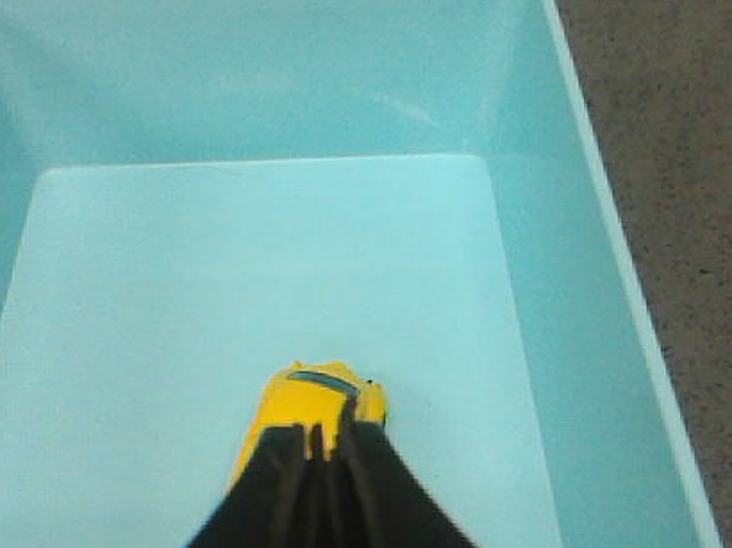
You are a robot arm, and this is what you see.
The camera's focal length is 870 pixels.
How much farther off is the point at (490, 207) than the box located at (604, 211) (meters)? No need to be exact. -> 0.13 m
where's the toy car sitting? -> The toy car is on the floor of the light blue bin.
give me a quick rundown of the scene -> A yellow toy car sits in an otherwise empty-looking light blue plastic bin. Dark gripper fingers reach in from the bottom edge and partly cover the car. A brownish speckled surface shows outside the bin on the right.
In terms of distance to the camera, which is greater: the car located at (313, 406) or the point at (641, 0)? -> the point at (641, 0)
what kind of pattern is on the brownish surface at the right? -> small dark speckles
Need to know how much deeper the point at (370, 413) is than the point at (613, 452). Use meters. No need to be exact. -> 0.05 m
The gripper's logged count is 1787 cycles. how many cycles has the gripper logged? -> 1787 cycles
